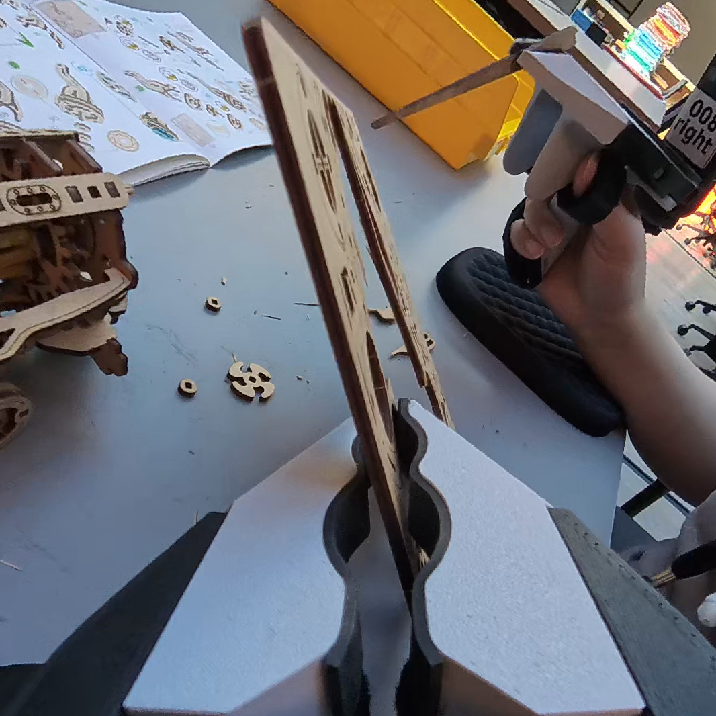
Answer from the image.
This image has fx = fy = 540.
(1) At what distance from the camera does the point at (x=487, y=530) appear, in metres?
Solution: 0.086
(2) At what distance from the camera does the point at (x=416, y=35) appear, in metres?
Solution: 0.591
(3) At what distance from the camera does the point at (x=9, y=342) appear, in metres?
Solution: 0.148
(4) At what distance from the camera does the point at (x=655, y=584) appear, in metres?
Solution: 0.312
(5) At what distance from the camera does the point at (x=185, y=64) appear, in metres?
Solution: 0.435
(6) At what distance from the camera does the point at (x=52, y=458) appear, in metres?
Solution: 0.188
